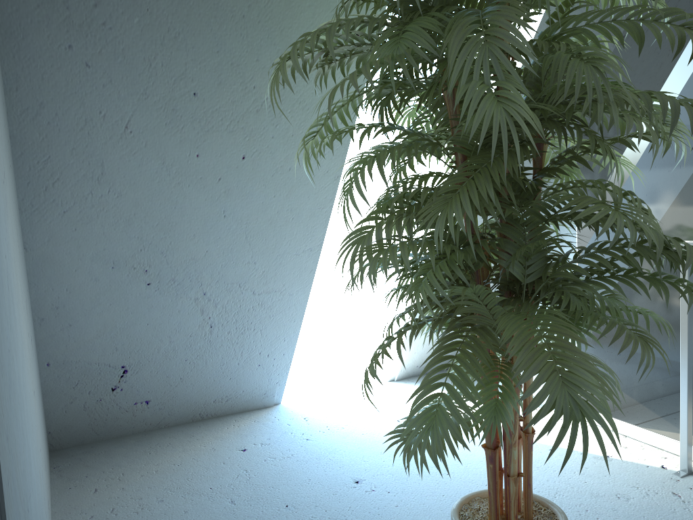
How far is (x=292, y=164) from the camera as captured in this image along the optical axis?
2213mm

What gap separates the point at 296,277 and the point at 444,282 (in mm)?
1436

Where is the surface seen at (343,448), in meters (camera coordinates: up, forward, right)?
(-0.82, 2.60, -0.01)

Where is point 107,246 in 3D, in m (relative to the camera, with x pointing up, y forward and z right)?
(0.05, 2.13, -0.85)

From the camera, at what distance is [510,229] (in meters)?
1.35

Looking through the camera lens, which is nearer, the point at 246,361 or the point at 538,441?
the point at 538,441

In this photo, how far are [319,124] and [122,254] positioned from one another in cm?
103

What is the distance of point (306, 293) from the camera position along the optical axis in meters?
2.72

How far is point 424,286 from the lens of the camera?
1.28m

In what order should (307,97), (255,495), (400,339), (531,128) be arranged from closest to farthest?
(531,128) → (400,339) → (307,97) → (255,495)

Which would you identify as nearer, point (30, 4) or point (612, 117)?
point (612, 117)

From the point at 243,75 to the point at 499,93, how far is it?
1.09m

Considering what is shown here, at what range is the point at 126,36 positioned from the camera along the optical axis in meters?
1.69

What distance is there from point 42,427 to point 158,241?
0.80m

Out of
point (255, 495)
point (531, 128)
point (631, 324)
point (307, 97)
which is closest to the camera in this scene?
point (631, 324)

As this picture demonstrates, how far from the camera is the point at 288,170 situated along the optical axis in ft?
7.30

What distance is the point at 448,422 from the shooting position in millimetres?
1190

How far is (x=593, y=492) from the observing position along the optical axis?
2114mm

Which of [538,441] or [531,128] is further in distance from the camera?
[538,441]

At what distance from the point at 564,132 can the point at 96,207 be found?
1491 mm

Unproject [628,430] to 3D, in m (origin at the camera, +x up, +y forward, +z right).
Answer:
(-0.73, 2.56, 1.20)

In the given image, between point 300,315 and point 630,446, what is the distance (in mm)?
1514

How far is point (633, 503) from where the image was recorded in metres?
2.03
